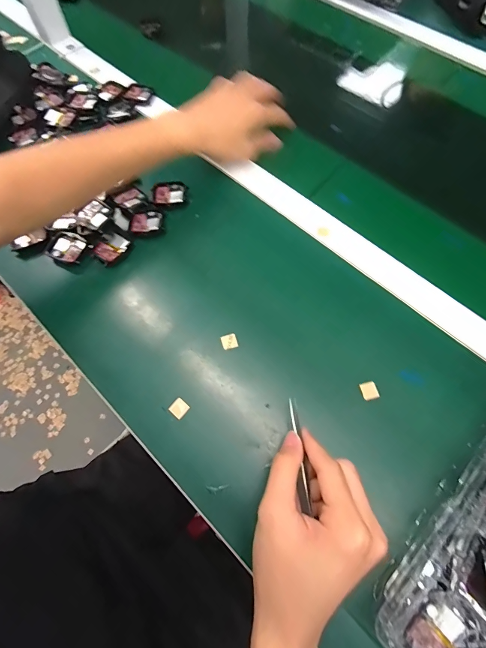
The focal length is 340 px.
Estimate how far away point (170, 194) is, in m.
0.431
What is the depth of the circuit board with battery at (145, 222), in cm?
41.9
